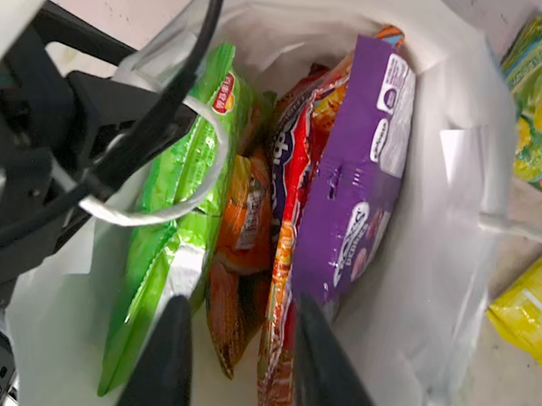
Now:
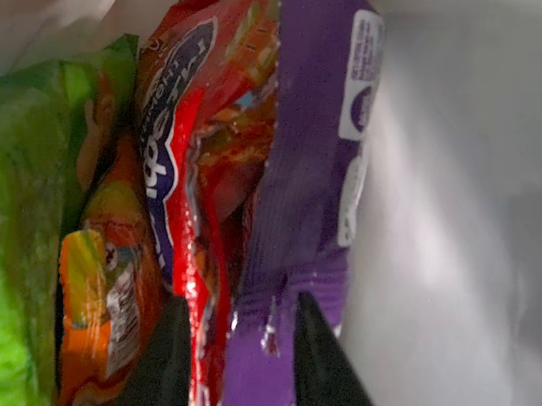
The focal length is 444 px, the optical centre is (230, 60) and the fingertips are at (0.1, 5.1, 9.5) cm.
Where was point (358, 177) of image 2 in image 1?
[387, 129]
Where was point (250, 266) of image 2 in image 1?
[327, 151]
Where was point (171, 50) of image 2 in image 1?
[297, 95]
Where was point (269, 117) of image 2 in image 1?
[344, 92]
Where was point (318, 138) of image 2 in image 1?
[366, 104]
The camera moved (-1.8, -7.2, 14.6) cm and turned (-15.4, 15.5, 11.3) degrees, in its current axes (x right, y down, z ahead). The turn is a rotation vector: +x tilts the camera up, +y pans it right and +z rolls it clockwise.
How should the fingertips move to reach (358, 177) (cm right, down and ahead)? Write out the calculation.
Same point in image 1: (387, 129)
Lens distortion: small
Corrected for the turn = (387, 129) rotated by (15.4, -15.5, -11.3) degrees = (259, -10)
Parallax in y = -10 - 177 = -187 px
Pixels from centre = -10 - 60 = -70 px
Depth = (focal length * move down - pixels from centre * move ahead) / parallax = (444 * (-7.2) - (-70) * 14.6) / (-187) = (-3196.8 - (-1022)) / (-187) = -2174.8 / (-187) = 11.6 cm
Right of the camera: about 3.4 cm
Down from the camera: about 2.9 cm
Offset = (right, down, depth) - fingertips = (3.4, 2.9, 11.6) - (0.1, 5.1, 9.5) = (3.3, -2.2, 2.1) cm
Would the fingertips close on that exact spot? no
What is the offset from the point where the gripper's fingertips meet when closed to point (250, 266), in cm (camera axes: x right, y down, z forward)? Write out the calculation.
Same point in image 1: (327, 151)
Lens distortion: small
Corrected for the turn = (327, 151) rotated by (15.4, -15.5, -11.3) degrees = (209, 21)
Parallax in y = 21 - 266 = -245 px
Pixels from centre = 21 - 60 = -39 px
Depth = (focal length * move down - pixels from centre * move ahead) / parallax = (444 * (-7.2) - (-39) * 14.6) / (-245) = (-3196.8 - (-569.4)) / (-245) = -2627.4 / (-245) = 10.7 cm
Right of the camera: about 0.5 cm
Down from the camera: about 4.6 cm
Offset = (right, down, depth) - fingertips = (0.5, 4.6, 10.7) - (0.1, 5.1, 9.5) = (0.4, -0.5, 1.2) cm
Would the fingertips close on that exact spot? maybe
